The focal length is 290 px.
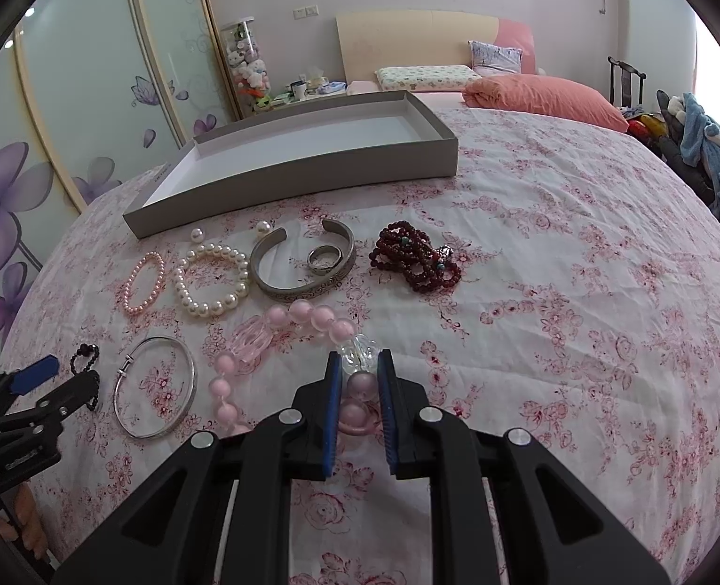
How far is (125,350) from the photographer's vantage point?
152mm

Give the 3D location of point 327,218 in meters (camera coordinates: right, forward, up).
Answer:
(-0.022, 0.189, 0.049)

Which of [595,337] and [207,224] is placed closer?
[595,337]

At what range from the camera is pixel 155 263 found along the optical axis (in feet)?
0.69

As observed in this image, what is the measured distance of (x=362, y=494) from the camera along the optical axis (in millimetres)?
94

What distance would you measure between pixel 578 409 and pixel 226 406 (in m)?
0.17

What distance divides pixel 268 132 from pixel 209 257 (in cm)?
25.0

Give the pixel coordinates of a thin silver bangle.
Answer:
(156,382)

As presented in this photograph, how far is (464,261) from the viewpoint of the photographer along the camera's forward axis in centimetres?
16.2

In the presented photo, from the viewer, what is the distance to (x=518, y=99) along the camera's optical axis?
2.587 feet

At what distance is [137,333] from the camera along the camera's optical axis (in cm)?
16.1

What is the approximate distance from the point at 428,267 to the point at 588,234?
0.446 ft

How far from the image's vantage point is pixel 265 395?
0.13 m

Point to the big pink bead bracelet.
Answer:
[309, 319]

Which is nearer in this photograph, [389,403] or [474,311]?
[389,403]

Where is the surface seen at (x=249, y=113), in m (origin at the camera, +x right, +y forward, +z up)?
(-0.836, 1.762, 1.343)

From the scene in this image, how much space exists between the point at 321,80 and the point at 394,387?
2162 millimetres

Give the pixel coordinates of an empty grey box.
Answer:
(286,180)

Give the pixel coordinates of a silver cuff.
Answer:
[304,264]

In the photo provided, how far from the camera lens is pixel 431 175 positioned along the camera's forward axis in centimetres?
21.8

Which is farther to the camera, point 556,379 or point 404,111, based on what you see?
point 404,111
